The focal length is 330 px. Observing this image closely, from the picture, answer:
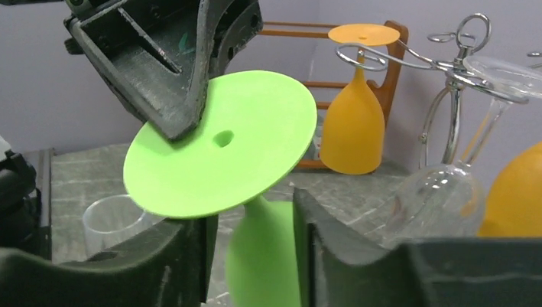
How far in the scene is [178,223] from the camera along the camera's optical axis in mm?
100

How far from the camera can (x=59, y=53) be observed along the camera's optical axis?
67.6 centimetres

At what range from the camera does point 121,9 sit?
15.4 centimetres

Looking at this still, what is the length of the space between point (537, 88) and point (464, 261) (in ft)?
0.79

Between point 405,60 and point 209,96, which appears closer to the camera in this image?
point 209,96

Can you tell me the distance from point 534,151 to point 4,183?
0.60m

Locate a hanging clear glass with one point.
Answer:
(436, 201)

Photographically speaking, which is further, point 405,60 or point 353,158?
point 405,60

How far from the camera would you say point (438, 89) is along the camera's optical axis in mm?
664

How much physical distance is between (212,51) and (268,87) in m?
0.05

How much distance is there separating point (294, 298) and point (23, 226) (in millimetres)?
511

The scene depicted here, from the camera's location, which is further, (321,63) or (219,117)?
(321,63)

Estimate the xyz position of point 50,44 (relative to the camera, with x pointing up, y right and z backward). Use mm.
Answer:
(220, -447, -662)

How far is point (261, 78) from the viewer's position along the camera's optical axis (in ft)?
0.44

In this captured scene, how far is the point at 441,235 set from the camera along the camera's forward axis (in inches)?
10.48

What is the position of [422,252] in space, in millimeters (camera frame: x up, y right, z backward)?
(-10, 16, -34)

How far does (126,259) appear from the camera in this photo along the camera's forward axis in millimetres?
70

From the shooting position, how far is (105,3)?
0.16 meters
